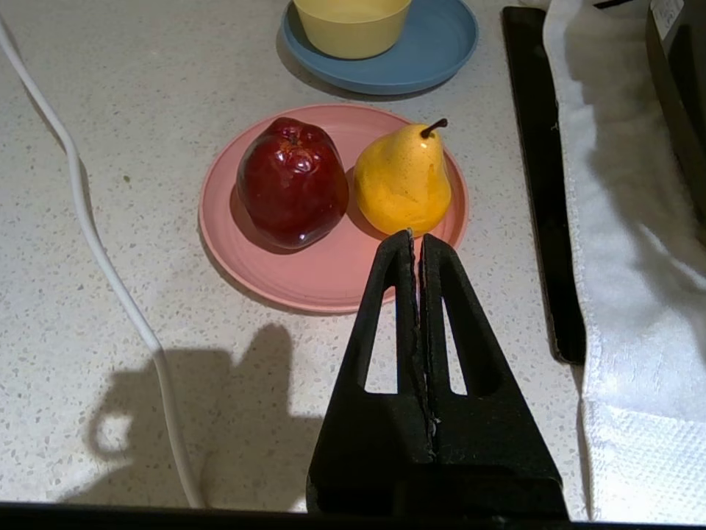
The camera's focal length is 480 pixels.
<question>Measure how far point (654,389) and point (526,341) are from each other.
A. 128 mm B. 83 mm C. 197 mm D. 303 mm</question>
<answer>B.</answer>
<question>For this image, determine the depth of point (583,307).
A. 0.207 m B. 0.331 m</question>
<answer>B.</answer>
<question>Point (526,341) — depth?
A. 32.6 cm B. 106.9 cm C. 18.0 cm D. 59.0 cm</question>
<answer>A.</answer>
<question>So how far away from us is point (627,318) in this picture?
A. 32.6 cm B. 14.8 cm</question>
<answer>A.</answer>
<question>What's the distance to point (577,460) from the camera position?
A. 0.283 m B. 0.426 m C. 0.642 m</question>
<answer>A.</answer>
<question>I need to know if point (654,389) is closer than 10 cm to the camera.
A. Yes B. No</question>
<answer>B.</answer>
